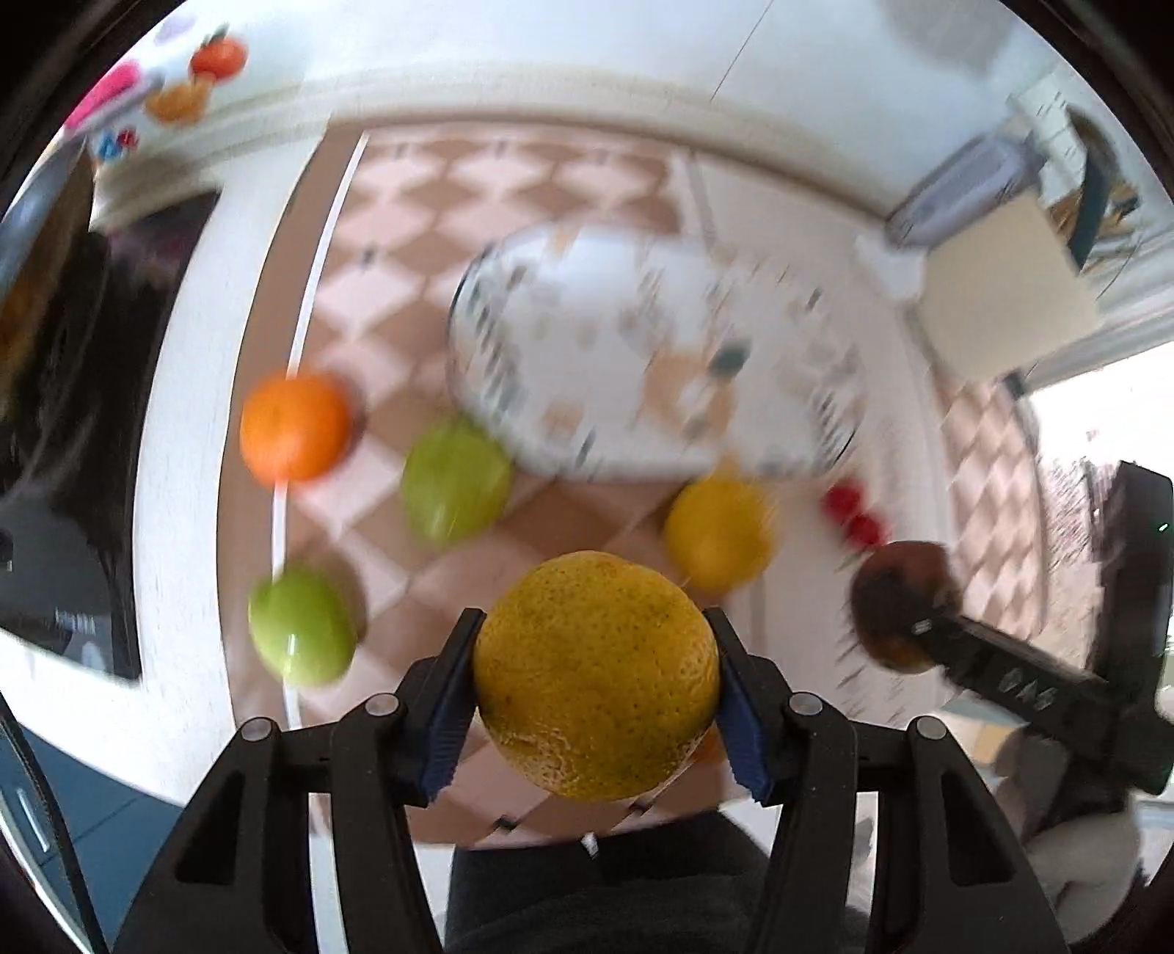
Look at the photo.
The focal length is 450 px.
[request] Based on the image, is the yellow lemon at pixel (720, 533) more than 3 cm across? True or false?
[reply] true
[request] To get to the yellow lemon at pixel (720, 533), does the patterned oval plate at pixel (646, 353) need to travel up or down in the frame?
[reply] down
